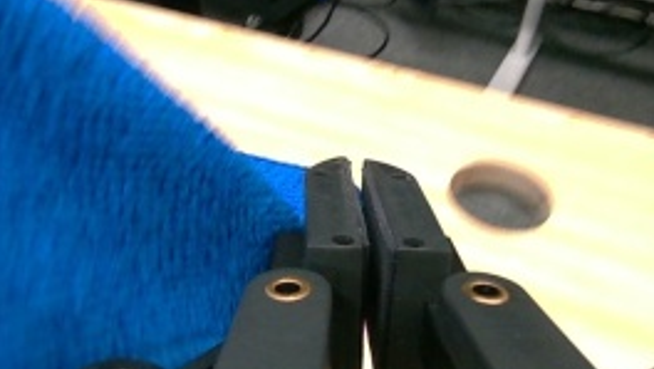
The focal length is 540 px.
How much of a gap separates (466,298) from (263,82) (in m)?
0.285

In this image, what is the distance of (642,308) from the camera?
0.727 feet

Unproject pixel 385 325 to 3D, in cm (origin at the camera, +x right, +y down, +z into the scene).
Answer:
(0.9, 2.1, 7.9)

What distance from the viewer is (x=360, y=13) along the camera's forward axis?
1.716m

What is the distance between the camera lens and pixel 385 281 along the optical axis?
0.255 feet

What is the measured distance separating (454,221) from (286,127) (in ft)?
0.357

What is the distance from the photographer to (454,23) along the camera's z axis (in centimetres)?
167.0

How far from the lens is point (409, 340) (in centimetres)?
7.9

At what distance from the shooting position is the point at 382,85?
335mm

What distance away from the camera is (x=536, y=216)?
25.7 cm

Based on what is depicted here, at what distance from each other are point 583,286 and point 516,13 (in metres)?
1.659

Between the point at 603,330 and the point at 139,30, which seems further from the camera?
the point at 139,30

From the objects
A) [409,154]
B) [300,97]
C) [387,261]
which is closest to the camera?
[387,261]

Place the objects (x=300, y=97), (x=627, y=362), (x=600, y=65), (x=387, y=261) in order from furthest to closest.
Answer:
(x=600, y=65), (x=300, y=97), (x=627, y=362), (x=387, y=261)

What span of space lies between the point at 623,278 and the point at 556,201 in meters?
0.048

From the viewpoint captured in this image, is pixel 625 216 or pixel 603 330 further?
pixel 625 216

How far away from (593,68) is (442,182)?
142.4 cm

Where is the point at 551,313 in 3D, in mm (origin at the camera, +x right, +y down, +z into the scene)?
(91, 52, 220)

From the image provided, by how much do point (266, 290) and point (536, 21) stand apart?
151.5cm

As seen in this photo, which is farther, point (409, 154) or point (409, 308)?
point (409, 154)

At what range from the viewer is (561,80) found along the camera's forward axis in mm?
1452

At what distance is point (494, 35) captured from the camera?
1612 millimetres

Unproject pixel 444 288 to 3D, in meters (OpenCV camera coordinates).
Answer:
(0.015, 0.014, 0.071)
